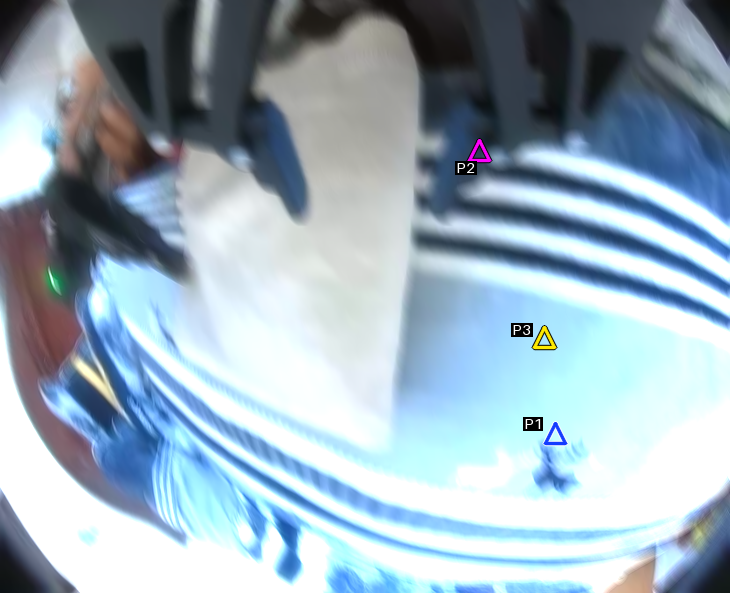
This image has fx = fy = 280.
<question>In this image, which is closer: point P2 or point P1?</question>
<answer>point P2</answer>
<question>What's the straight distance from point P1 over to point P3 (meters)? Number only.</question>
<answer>0.094</answer>
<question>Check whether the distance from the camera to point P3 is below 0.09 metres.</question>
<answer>No.</answer>
